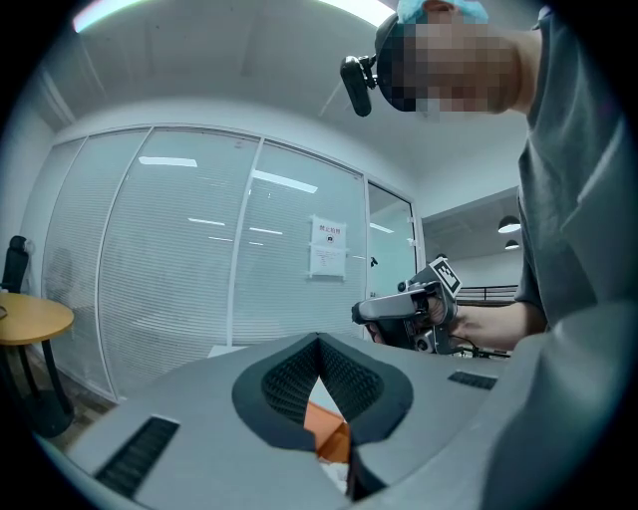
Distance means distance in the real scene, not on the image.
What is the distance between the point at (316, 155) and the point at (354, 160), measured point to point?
1.6 feet
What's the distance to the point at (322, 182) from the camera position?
4.2 feet
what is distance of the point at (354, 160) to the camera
4.9 feet
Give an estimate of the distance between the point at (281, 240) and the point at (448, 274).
3.3 feet
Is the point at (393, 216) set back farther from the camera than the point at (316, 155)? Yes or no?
Yes
